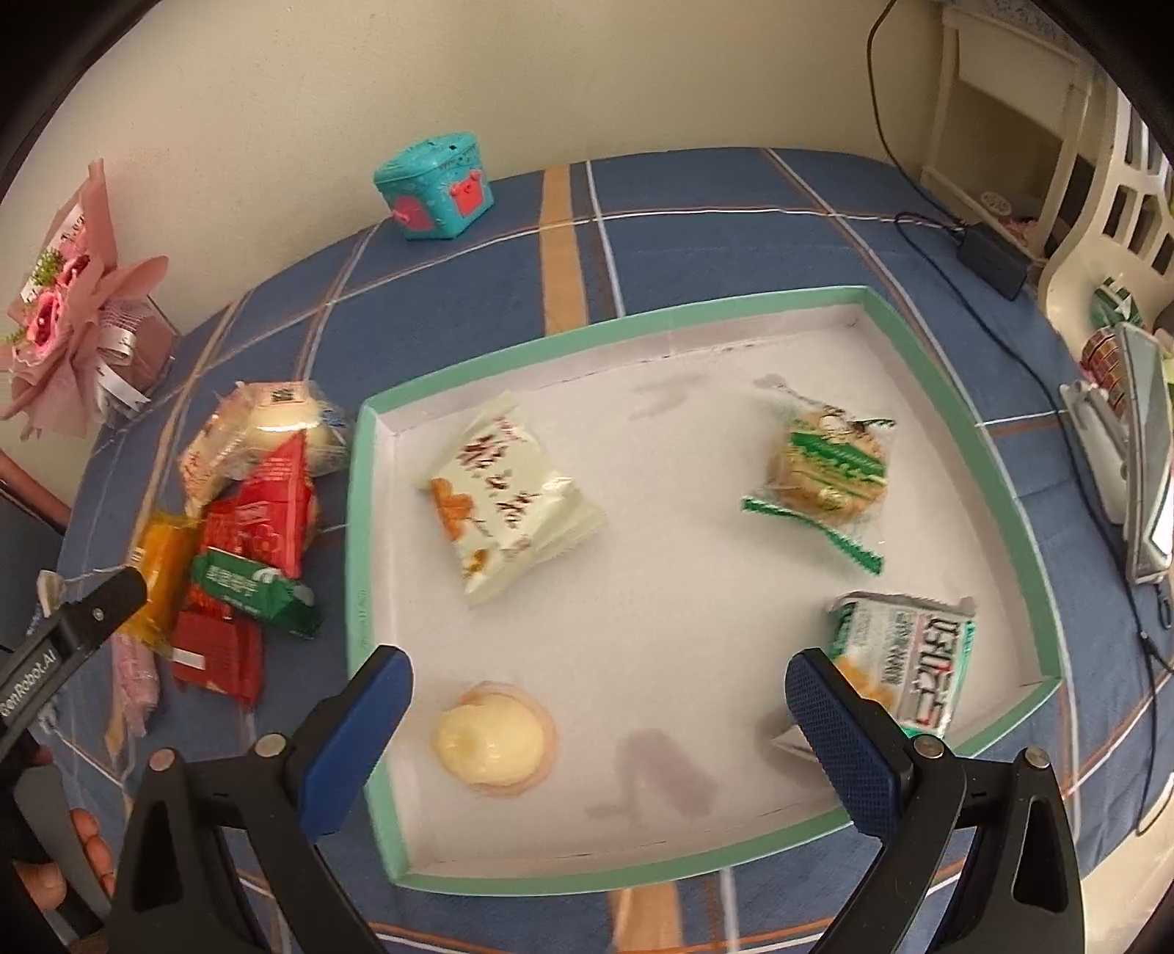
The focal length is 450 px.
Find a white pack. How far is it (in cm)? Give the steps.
Pixel: (507, 500)
Opposite edges: (447, 538), (550, 460)
Apparent size = √((550 − 447)² + (538 − 460)²) = 129 px
Real size ≈ 5.5 cm
Depth = focal length × real size / apparent size = 450 × 5.5 / 129 = 19.2 cm
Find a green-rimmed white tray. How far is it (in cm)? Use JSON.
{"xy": [367, 514], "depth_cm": 19.4}
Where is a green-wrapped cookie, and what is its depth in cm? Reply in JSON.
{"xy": [830, 470], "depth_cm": 16.3}
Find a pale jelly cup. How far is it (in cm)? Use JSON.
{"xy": [492, 742], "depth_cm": 13.5}
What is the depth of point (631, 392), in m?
0.220
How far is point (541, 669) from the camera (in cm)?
17.3
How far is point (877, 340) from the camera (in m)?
0.206
